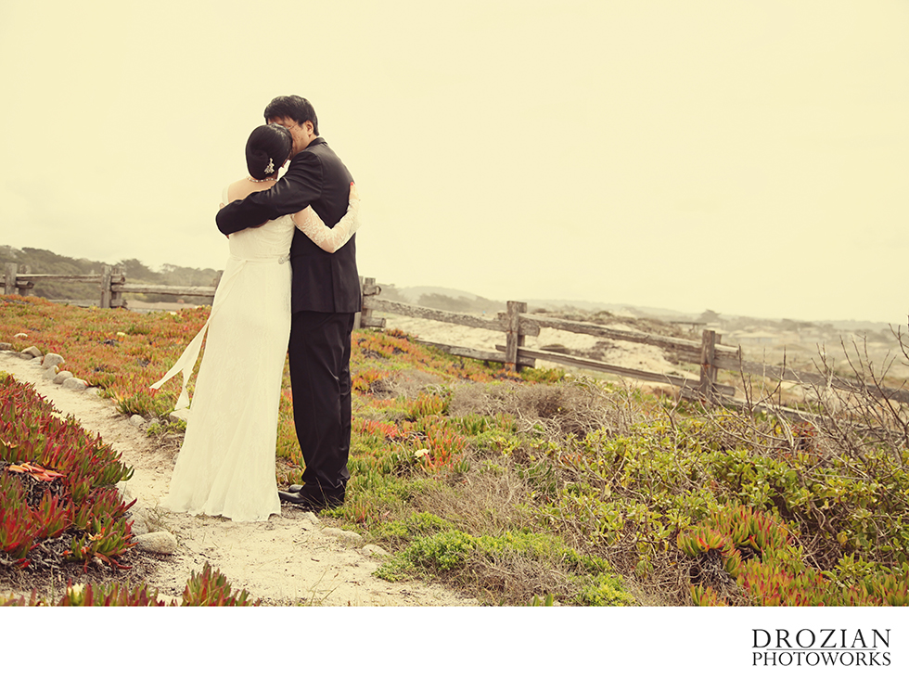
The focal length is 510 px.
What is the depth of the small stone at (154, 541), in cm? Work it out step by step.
Edge pixels: (137, 542), (177, 542)
Actual size ≈ 20.2 cm
Size in pixels = 177 - 137 = 40 px
Depth = focal length × actual size / size in pixels = 510 × 20.2 / 40 = 257.6 cm
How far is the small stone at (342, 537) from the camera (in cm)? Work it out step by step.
Edge pixels: (323, 528), (363, 543)
Actual size ≈ 25.7 cm
Size in pixels = √((363 - 323)² + (543 - 528)²) = 43 px
Depth = focal length × actual size / size in pixels = 510 × 25.7 / 43 = 304.8 cm
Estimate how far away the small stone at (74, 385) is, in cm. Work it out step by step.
Edge pixels: (63, 381), (86, 387)
Actual size ≈ 26.5 cm
Size in pixels = √((86 - 63)² + (387 - 381)²) = 24 px
Depth = focal length × actual size / size in pixels = 510 × 26.5 / 24 = 563.1 cm
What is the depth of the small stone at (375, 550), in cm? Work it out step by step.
Edge pixels: (360, 550), (389, 553)
Actual size ≈ 16.8 cm
Size in pixels = √((389 - 360)² + (553 - 550)²) = 29 px
Depth = focal length × actual size / size in pixels = 510 × 16.8 / 29 = 295.4 cm
